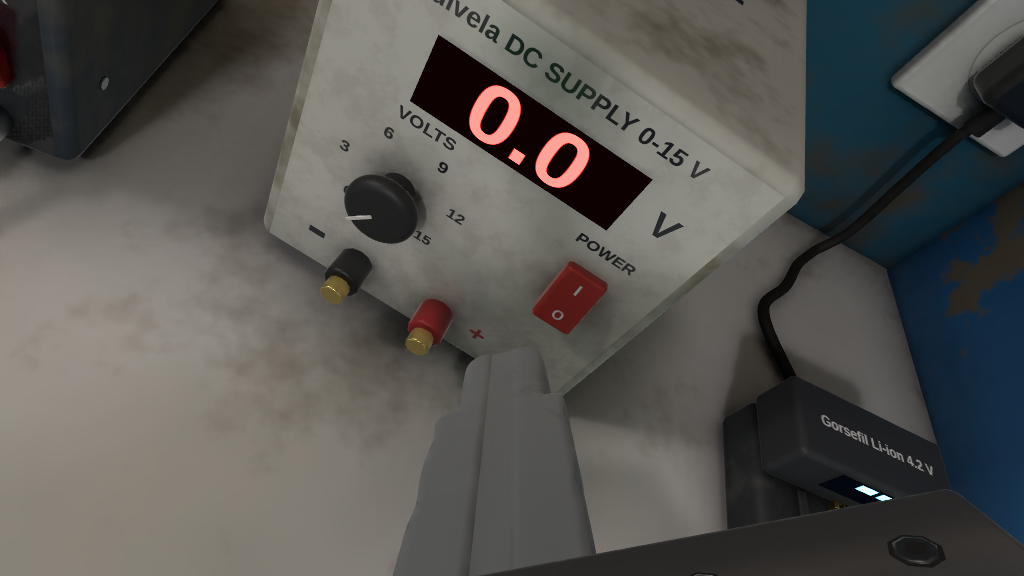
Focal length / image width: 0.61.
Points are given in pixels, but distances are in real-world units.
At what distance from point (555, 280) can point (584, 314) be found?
0.014 meters

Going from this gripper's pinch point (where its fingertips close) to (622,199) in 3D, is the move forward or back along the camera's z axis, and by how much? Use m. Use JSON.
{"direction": "back", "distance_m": 0.021}

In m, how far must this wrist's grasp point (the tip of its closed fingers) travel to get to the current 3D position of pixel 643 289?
0.048

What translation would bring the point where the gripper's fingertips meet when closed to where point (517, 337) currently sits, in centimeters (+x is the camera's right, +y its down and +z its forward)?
(0.2, -1.3, 3.1)

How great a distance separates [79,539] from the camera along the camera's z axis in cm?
15.7

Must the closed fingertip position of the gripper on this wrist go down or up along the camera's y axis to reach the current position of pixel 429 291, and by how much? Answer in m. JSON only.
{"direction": "up", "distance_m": 0.028}

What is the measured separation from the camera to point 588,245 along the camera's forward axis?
6.98 inches

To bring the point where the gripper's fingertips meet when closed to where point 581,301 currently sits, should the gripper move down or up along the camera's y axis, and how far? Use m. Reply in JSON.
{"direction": "up", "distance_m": 0.026}

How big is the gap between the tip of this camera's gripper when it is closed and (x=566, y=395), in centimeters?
7.1

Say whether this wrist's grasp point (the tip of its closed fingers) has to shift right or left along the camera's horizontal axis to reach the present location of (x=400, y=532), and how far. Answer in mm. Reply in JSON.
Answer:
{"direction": "left", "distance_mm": 34}

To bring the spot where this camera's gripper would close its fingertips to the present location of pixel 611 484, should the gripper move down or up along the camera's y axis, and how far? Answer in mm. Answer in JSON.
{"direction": "down", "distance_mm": 44}

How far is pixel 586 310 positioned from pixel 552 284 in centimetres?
1.3

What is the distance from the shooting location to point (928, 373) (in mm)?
368

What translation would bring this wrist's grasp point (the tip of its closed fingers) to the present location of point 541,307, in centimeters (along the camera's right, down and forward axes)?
(0.9, -2.4, 0.7)

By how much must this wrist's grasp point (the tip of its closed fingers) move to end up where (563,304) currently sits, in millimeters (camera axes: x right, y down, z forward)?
(15, -25, 4)

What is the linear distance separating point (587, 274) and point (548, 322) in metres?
0.021

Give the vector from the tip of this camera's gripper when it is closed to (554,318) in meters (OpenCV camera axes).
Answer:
(0.013, -0.020, 0.008)

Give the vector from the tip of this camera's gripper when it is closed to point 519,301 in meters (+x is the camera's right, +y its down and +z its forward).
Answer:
(0.003, -0.025, 0.019)

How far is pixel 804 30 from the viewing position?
0.212 m

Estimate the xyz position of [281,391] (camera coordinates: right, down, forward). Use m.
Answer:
(-0.073, 0.033, 0.200)
